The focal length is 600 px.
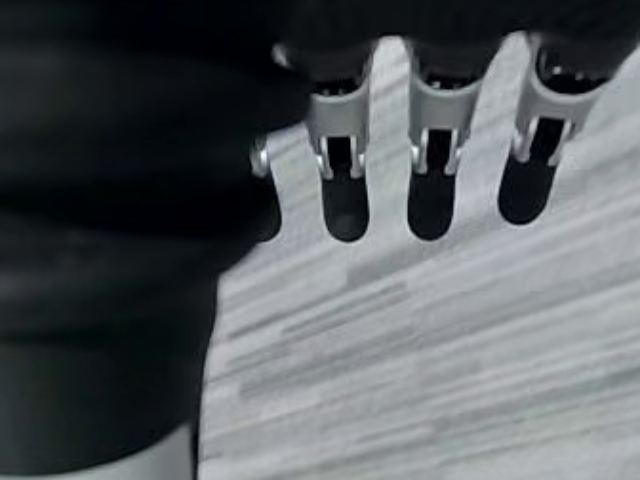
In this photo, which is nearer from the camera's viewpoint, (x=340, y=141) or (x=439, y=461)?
(x=340, y=141)

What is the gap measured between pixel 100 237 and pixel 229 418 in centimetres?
80.7

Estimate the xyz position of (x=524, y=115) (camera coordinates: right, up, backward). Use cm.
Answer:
(4.9, 2.9, -15.0)

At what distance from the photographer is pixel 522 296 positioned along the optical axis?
639 millimetres

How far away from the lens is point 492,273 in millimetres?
669

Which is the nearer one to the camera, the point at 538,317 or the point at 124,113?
the point at 124,113

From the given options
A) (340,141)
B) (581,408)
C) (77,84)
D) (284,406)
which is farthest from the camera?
(284,406)

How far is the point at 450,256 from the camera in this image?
710 millimetres

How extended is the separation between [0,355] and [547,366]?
0.611 metres

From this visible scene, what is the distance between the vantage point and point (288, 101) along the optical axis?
64 mm

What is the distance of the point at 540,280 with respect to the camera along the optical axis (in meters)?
0.635

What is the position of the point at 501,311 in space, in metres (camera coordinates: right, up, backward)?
(0.197, -0.077, -0.645)

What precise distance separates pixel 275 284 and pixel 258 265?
0.048 meters

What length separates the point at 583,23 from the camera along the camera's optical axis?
7.4 cm

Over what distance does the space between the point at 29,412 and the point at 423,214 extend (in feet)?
0.512

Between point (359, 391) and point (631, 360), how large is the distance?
11.73 inches

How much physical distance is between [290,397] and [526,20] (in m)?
0.733

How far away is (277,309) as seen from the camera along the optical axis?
0.835 metres

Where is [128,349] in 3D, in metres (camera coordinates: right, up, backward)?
(-0.019, -0.011, -0.059)

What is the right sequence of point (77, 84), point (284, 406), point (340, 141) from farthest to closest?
point (284, 406) > point (340, 141) > point (77, 84)

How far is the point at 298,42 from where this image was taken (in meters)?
0.070

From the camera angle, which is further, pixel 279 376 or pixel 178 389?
pixel 279 376

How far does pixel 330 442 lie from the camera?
0.707 m
